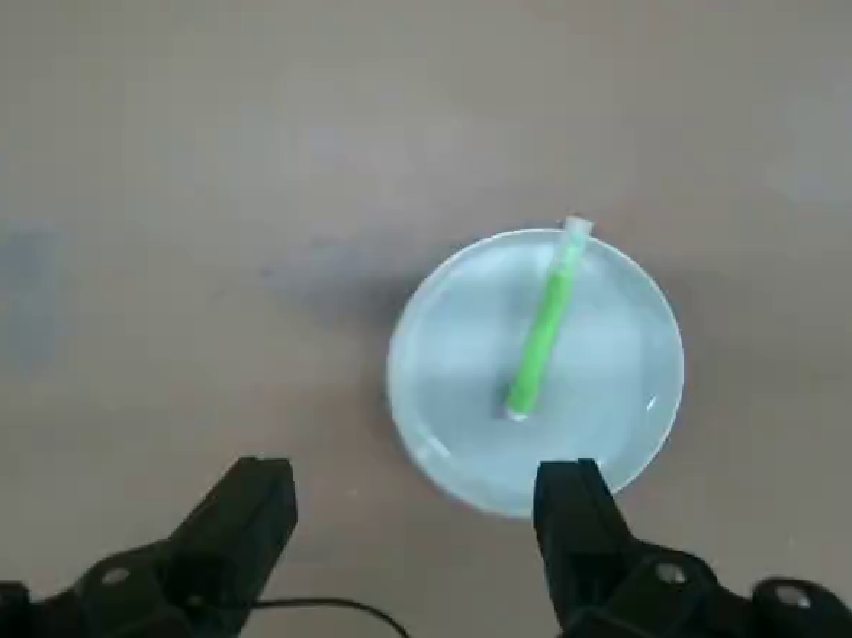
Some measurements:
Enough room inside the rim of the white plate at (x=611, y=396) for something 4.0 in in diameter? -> yes
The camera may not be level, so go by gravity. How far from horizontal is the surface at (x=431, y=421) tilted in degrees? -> 10 deg
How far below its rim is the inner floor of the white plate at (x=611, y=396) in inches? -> 0.4 in
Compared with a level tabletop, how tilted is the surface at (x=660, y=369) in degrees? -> 18 deg
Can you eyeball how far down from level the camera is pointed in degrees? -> 82 deg
